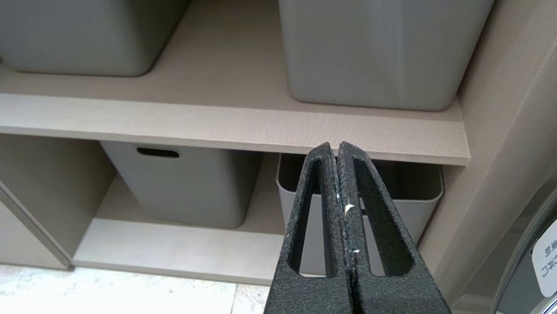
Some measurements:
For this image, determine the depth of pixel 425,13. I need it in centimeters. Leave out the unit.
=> 43.3
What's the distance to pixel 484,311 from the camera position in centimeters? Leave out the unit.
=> 39.5
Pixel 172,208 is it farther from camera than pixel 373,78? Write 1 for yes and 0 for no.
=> 1
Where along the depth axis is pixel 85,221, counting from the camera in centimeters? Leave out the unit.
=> 92.3
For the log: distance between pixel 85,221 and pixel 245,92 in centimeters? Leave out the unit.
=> 57.0
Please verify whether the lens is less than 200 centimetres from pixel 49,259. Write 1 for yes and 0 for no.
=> 1
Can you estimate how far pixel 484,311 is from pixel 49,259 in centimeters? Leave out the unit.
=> 85.0
